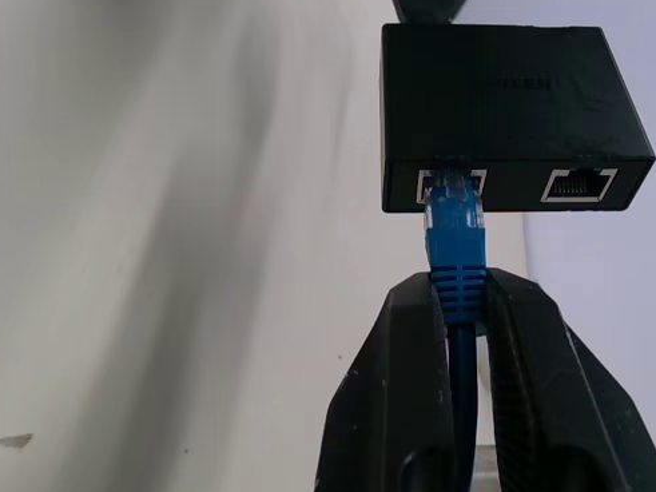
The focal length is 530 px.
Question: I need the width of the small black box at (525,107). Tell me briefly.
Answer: The small black box at (525,107): about 0.055 m.

